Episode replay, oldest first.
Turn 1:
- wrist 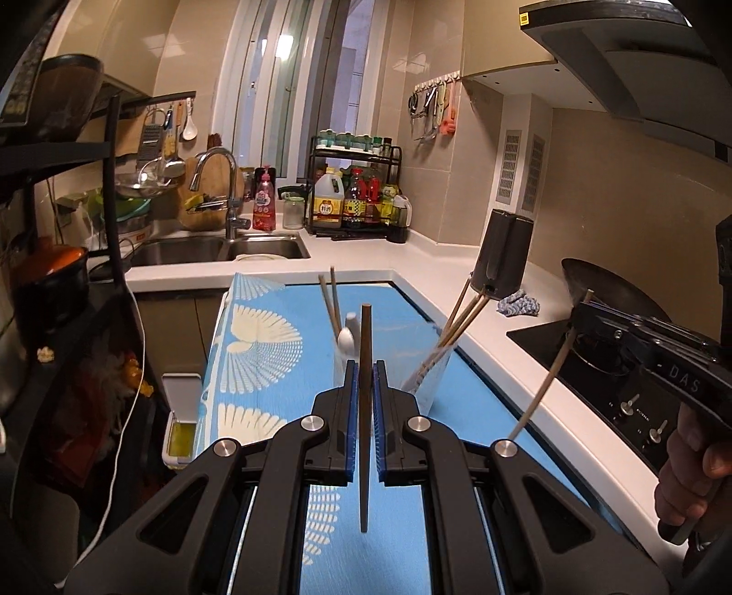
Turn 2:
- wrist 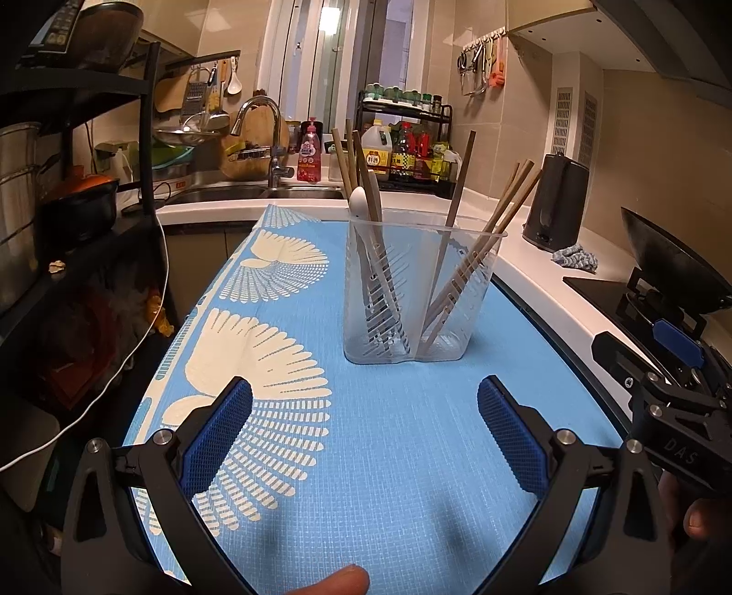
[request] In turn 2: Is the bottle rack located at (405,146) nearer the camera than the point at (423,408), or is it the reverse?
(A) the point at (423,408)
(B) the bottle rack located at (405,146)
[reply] (A) the point at (423,408)
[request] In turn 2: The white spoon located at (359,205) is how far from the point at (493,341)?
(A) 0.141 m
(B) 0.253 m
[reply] (B) 0.253 m
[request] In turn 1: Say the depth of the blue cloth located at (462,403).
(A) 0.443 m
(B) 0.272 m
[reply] (A) 0.443 m
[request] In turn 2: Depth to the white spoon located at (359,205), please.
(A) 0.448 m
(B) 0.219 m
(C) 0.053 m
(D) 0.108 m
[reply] (B) 0.219 m
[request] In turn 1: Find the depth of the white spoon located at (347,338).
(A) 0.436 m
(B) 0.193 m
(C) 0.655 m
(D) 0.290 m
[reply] (D) 0.290 m
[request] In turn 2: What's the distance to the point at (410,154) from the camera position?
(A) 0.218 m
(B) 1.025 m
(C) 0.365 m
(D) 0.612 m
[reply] (B) 1.025 m
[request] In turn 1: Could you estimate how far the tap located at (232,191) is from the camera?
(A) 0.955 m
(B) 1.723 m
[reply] (A) 0.955 m
